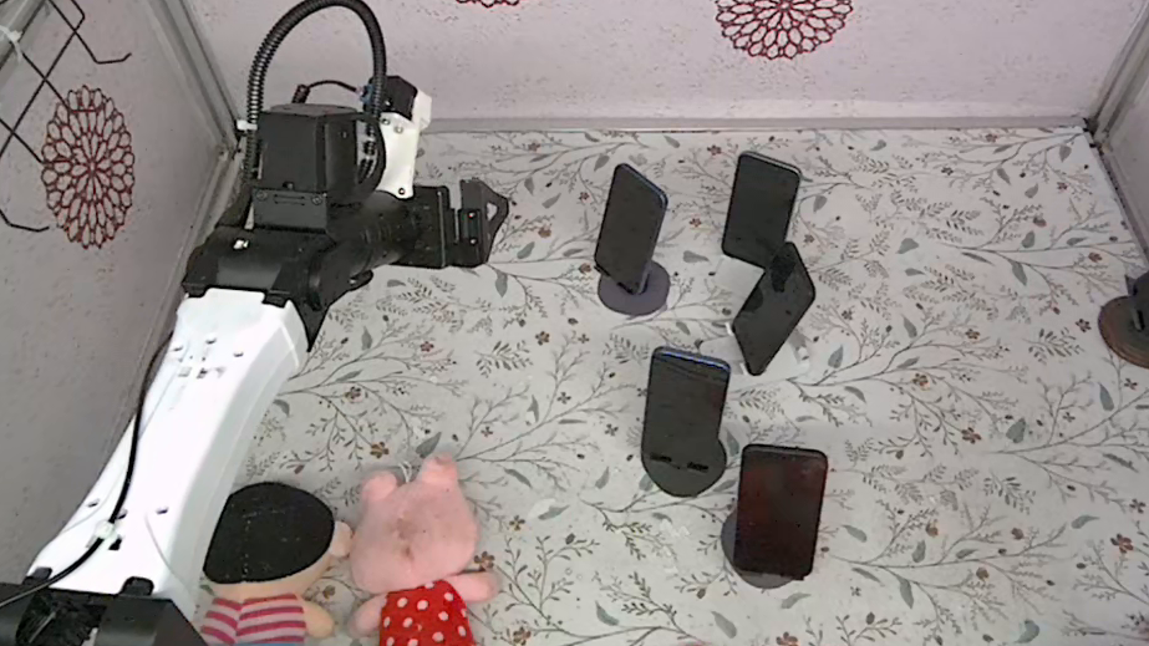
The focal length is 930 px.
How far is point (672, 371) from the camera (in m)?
0.82
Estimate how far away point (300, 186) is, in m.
0.60
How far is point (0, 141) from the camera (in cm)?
77.4
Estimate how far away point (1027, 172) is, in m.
1.19
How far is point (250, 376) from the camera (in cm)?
50.9
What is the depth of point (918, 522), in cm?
90.1
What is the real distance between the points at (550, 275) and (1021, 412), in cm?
53.5
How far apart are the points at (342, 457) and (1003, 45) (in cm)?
94.0
